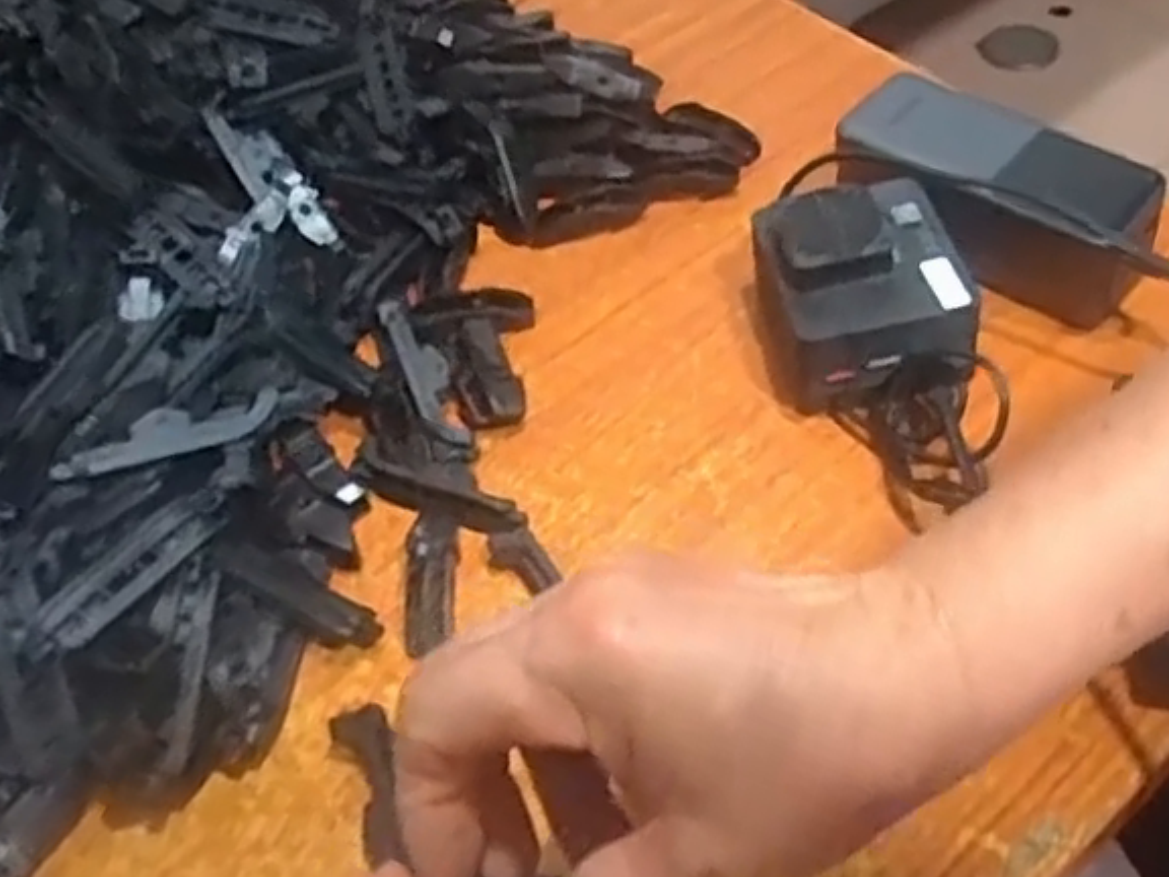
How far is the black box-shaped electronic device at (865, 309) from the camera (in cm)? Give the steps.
Edges: (855, 183), (855, 405)
Actual size ~ 8.7 cm
Size in pixels = 405 - 183 = 222 px
Focal length ~ 1240 px
Depth = focal length * actual size / size in pixels = 1240 * 8.7 / 222 = 48.6 cm
